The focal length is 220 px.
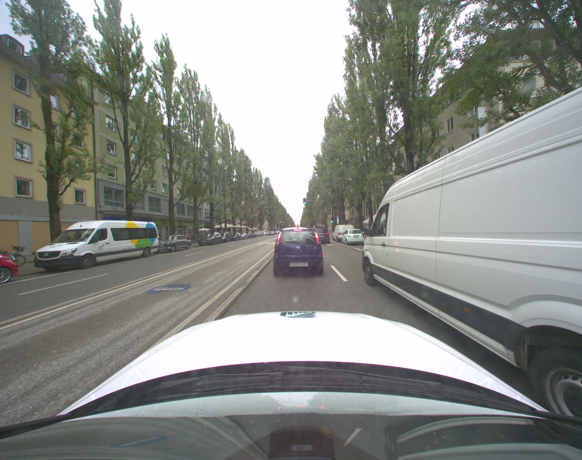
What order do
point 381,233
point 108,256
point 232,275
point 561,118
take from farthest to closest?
point 108,256 > point 232,275 > point 381,233 > point 561,118

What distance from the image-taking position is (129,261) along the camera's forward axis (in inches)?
524

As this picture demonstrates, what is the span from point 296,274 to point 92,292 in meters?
5.72

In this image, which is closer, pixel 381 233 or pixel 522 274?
pixel 522 274

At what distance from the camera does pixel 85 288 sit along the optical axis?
6.54 meters

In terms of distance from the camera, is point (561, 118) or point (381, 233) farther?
point (381, 233)

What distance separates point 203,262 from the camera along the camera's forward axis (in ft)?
33.1

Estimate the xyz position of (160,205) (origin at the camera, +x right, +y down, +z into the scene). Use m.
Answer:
(-21.63, -3.68, 34.95)

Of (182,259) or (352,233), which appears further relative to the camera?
(352,233)

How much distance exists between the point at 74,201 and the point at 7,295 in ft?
70.1

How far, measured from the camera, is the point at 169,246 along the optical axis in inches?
737

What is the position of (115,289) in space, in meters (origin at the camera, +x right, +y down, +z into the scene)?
(-4.69, 1.56, 5.69)

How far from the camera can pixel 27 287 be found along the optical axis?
712 centimetres

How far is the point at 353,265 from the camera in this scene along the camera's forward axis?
8.96 m

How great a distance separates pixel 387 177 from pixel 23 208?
2943 cm

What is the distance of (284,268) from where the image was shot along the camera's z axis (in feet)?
23.4

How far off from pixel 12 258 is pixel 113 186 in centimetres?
2171

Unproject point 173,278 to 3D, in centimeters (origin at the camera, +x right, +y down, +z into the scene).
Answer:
(-377, 151, 674)

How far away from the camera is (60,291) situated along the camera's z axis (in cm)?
625

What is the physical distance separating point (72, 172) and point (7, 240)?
346 inches

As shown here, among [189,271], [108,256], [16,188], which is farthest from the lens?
[16,188]

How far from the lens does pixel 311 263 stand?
686 centimetres

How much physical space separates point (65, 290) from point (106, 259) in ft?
23.6
